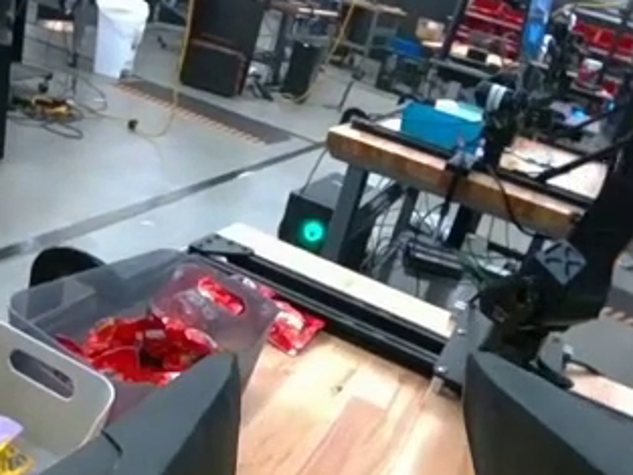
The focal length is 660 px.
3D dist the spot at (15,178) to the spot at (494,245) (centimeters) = 230
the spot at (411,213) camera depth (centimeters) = 291
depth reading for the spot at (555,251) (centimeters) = 63
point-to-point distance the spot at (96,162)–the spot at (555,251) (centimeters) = 335
